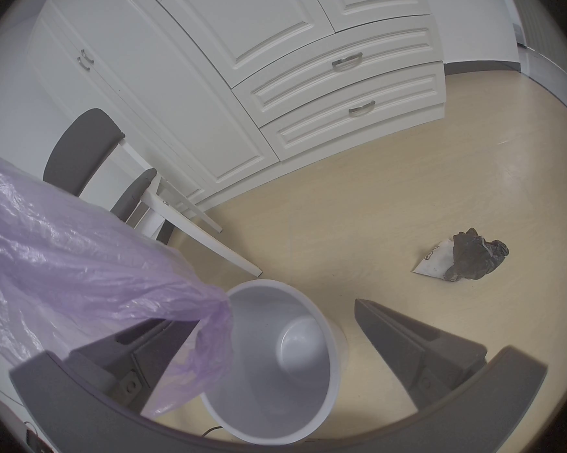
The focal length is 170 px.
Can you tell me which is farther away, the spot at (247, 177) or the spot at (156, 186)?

spot at (247, 177)

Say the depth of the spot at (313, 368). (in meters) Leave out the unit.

0.318

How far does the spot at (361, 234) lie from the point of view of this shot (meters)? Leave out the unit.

0.456

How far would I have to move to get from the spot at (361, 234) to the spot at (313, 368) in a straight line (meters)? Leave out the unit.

0.366

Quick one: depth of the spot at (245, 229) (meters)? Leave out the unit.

0.726

